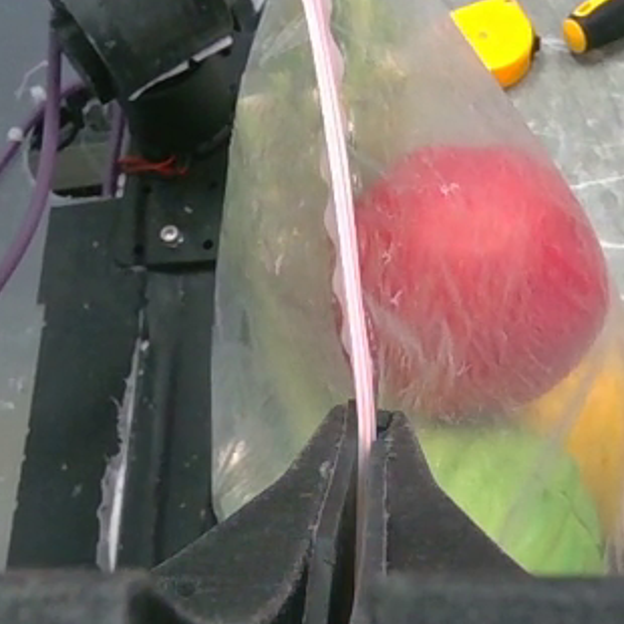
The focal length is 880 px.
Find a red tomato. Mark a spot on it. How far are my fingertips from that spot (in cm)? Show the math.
Where the fingertips would meet: pixel (368, 430), depth ≈ 14.9 cm
Red tomato: pixel (484, 262), depth ≈ 21.4 cm
Forward = object depth - fingertip depth = 21.4 - 14.9 = 6.5 cm
Right of the fingertips ≈ 2.6 cm
Down from the fingertips ≈ -3.3 cm
Straight-line distance = √(forward² + right² + down²) = √(6.5² + 2.6² + (-3.3)²) = 7.7 cm
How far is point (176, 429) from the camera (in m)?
0.451
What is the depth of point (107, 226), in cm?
50.6
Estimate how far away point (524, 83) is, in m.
0.529
